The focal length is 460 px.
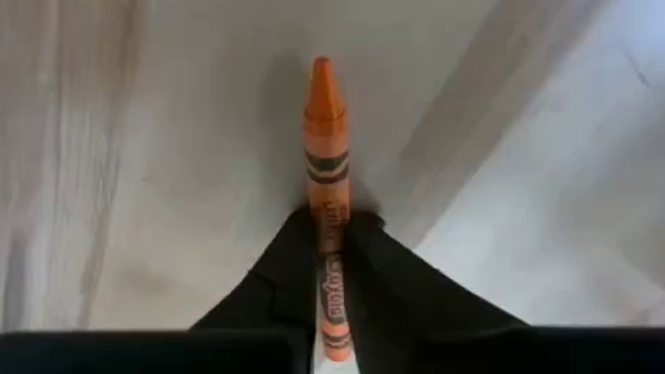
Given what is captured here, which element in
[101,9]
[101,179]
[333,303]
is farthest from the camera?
[333,303]

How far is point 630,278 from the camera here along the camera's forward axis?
0.127 m

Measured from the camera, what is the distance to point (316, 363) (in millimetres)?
139

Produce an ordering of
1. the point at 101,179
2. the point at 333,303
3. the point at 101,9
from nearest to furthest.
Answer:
the point at 101,9
the point at 101,179
the point at 333,303

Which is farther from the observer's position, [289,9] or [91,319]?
[91,319]

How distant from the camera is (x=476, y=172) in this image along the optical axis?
0.312ft

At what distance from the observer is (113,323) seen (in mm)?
115

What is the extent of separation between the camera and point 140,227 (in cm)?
9.4

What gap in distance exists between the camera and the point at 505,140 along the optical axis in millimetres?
91

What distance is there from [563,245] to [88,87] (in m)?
0.109

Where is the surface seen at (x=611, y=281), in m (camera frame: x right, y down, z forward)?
(0.073, 0.024, 0.127)

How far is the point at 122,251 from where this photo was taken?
0.098m

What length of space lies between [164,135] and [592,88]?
0.254 ft

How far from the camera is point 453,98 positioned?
0.083m

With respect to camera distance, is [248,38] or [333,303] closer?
[248,38]

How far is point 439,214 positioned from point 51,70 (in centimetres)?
7.9

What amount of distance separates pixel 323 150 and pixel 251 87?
0.017 metres

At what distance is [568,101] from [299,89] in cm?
5.0

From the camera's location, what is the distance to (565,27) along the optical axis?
76 millimetres

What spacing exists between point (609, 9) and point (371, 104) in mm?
41

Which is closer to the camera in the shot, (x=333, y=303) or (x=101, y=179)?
(x=101, y=179)

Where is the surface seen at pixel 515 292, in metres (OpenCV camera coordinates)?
(0.047, 0.027, 0.125)

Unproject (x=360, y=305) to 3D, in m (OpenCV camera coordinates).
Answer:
(0.005, 0.022, 0.088)
